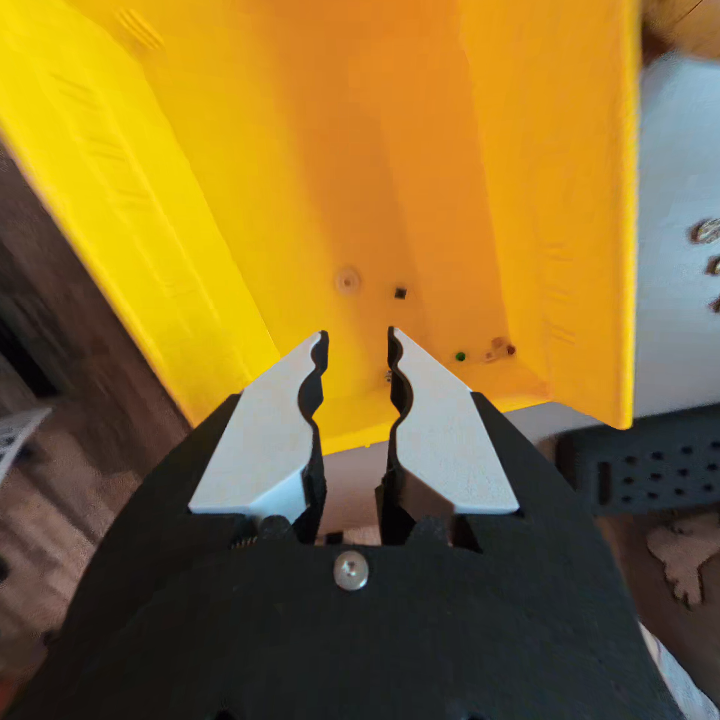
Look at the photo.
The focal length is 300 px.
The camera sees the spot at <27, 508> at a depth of 140.9 cm.
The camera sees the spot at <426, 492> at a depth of 6.7 cm.
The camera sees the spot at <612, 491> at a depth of 27.4 cm.
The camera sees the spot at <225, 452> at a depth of 7.5 cm.
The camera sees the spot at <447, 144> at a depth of 18.9 cm.
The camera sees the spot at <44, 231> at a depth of 91.1 cm.
